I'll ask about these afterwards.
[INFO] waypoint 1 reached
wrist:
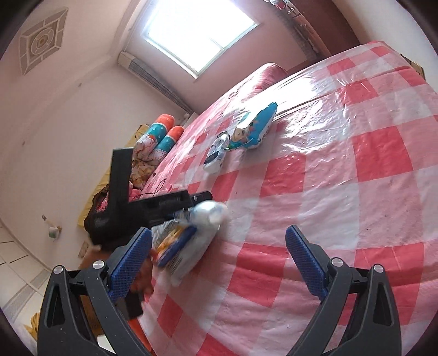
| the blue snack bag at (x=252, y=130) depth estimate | 9.5 inches |
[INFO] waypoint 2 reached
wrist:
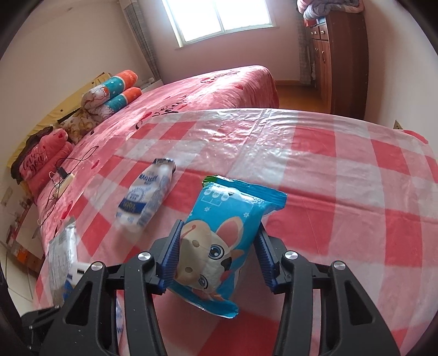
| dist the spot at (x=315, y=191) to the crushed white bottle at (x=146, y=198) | 6.5 inches |
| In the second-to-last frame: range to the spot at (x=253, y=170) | 9.1 inches |
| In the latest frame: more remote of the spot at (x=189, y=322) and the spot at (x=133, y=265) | The spot at (x=189, y=322) |
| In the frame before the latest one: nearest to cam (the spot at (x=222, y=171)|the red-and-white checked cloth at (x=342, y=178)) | The red-and-white checked cloth at (x=342, y=178) |
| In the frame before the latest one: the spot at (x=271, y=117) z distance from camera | 10.0 inches |
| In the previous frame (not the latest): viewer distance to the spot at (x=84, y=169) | 71.0 inches |
